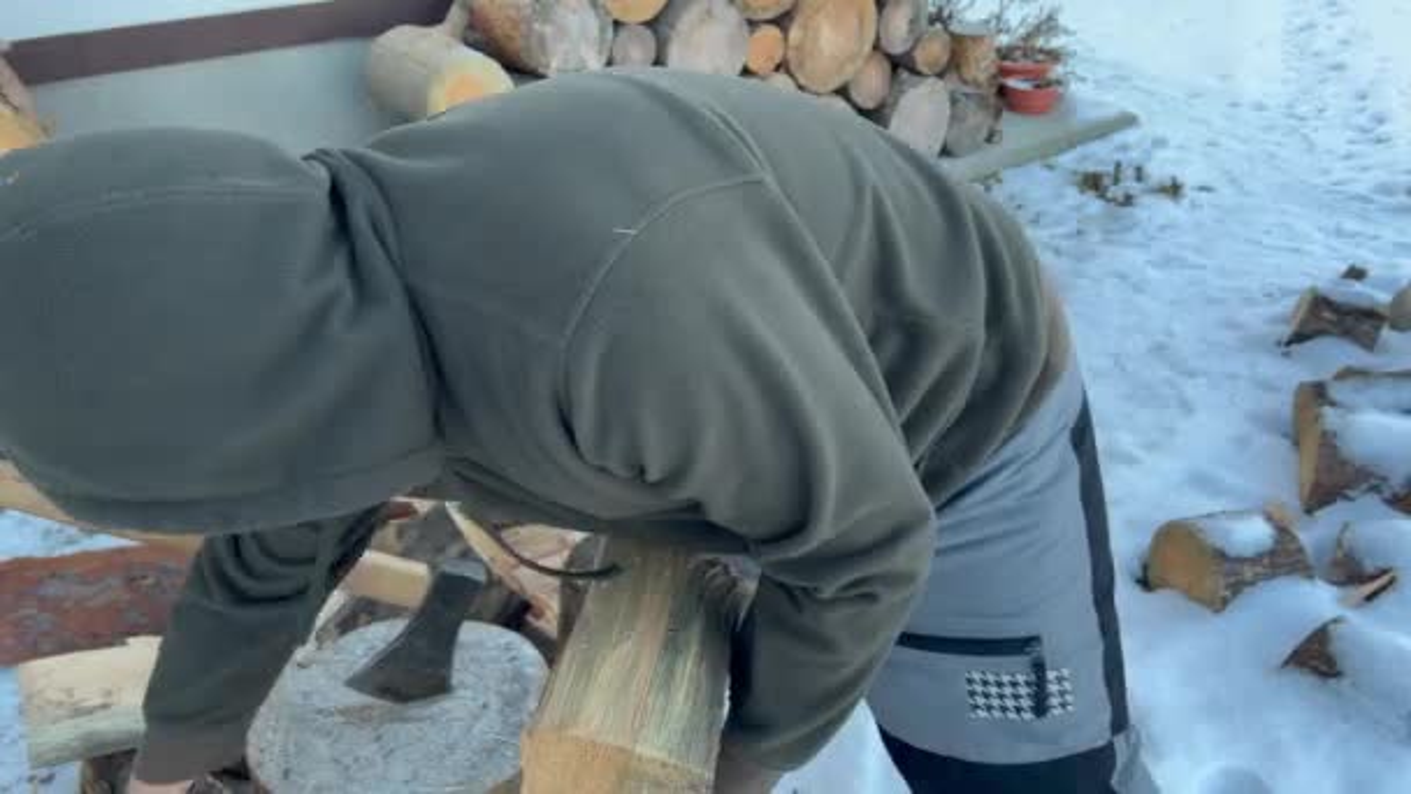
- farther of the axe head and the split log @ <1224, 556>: split log
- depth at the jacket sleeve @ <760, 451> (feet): 4.6
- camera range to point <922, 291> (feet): 5.2
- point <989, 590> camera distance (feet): 5.9
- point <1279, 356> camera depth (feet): 12.0
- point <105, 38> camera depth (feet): 12.0
